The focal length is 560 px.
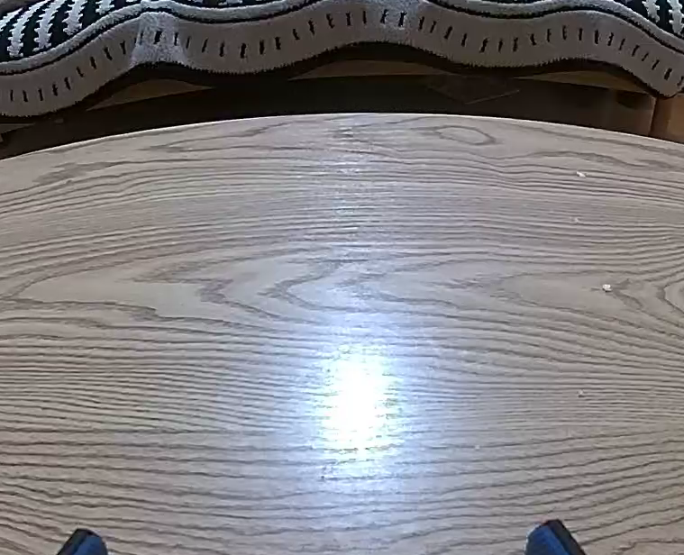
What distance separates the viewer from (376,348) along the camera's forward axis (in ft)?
0.824

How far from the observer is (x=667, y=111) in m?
1.041

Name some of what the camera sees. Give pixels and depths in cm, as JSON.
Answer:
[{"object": "white crumb", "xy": [608, 286], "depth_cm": 27.9}]

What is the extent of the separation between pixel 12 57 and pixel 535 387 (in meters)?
1.063

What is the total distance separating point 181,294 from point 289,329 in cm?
6.7

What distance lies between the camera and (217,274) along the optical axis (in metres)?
0.295

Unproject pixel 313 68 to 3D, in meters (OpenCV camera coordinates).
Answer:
(-0.047, -0.374, 0.933)

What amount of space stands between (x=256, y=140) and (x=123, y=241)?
0.452 ft

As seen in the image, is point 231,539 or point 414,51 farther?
point 414,51

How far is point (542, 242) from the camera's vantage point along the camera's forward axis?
307 millimetres

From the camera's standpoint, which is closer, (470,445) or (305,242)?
(470,445)

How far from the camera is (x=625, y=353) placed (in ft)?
0.803

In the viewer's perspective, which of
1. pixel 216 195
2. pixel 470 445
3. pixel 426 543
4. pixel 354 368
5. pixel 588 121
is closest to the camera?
pixel 426 543

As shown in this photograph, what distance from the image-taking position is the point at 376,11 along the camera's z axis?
2.839ft

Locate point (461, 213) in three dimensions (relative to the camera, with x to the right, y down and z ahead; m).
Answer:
(0.072, -0.041, 0.330)

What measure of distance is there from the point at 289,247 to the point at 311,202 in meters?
0.045

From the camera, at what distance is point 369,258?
0.984 ft

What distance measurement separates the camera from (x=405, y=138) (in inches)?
15.84
